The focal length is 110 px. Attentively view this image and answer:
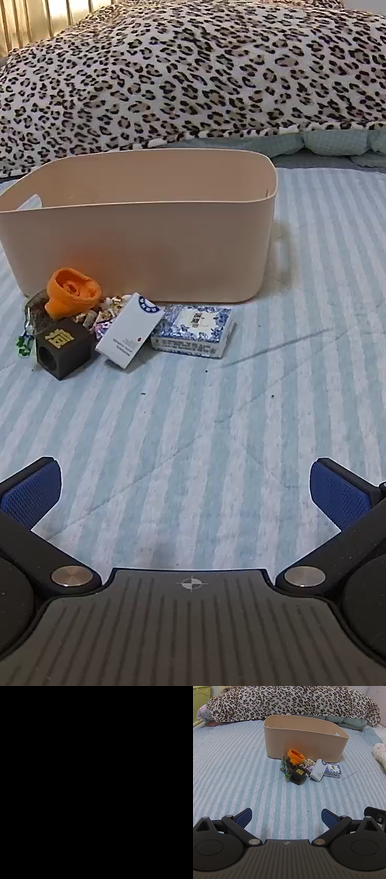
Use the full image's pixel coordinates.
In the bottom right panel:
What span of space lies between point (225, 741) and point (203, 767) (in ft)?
0.652

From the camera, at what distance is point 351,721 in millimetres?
678

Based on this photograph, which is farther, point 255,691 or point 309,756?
point 255,691

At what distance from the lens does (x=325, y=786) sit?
0.983 feet

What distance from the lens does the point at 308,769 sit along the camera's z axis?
314 mm

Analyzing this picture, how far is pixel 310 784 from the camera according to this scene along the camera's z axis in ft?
0.991

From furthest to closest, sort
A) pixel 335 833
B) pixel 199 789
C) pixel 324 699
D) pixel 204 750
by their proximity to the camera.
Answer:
pixel 324 699
pixel 204 750
pixel 199 789
pixel 335 833

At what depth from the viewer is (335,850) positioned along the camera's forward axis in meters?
0.049

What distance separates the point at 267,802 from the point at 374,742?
81.2 cm

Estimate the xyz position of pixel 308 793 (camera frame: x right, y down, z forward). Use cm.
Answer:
(4.9, 2.9, 27.9)

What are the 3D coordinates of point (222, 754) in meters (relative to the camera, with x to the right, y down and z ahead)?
(-0.265, -0.114, 0.374)

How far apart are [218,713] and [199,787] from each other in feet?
2.162

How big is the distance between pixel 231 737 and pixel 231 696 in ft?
1.435

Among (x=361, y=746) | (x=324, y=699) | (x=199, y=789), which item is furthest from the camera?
(x=324, y=699)

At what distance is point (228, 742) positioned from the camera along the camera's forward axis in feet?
1.469

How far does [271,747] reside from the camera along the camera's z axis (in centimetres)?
33.7

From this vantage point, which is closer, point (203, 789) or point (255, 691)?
point (203, 789)

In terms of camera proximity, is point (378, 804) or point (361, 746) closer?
point (378, 804)

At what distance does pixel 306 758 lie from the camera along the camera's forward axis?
1.187 feet

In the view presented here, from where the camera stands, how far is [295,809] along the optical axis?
0.246 meters

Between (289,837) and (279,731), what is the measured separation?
0.270 meters

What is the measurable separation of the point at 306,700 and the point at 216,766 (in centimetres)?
64.9

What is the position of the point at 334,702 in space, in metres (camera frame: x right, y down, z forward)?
(0.313, -0.548, 0.569)
